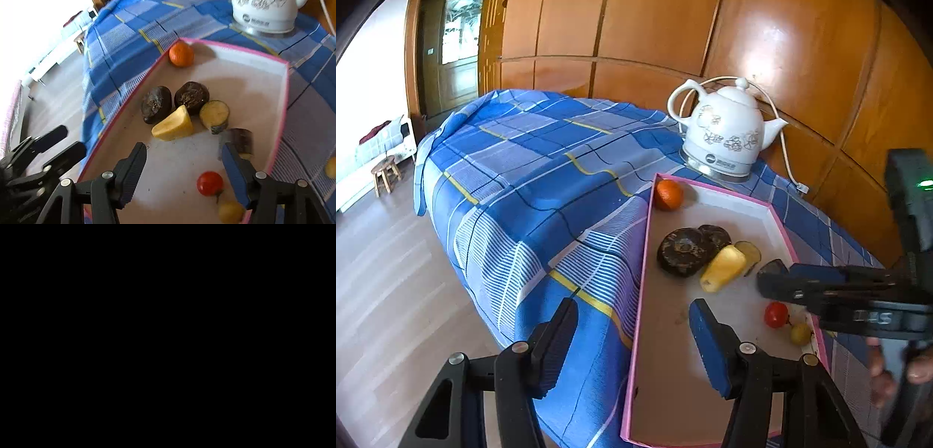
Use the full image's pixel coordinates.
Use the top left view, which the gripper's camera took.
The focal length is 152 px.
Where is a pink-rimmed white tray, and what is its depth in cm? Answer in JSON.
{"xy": [285, 89], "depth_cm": 15.5}
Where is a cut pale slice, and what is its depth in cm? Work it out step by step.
Pixel: (214, 115)
Edges: (204, 127), (227, 105)
Size in pixels = √((227 - 204)² + (127 - 105)²) = 32 px
True size ≈ 3.4 cm
Distance from the camera = focal length × true size / size in pixels = 152 × 3.4 / 32 = 16.1 cm
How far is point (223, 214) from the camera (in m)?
0.112
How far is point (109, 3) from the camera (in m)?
0.574
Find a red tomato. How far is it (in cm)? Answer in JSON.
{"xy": [210, 183], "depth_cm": 12.7}
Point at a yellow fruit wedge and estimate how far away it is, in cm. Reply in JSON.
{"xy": [173, 125], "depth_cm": 15.5}
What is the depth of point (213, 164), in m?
0.155
